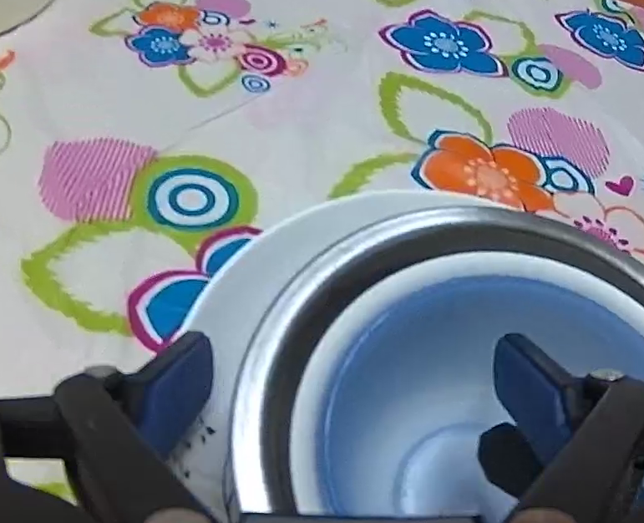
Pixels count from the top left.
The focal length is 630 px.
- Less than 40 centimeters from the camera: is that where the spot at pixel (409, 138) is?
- Yes.
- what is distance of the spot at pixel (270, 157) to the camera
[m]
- 0.29 meters.
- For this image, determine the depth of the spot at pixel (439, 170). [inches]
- 12 inches.
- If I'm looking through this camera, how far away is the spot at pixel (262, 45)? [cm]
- 35 centimeters.
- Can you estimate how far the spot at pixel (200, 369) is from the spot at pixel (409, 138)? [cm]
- 21 centimeters.
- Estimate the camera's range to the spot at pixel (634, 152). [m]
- 0.35 meters.
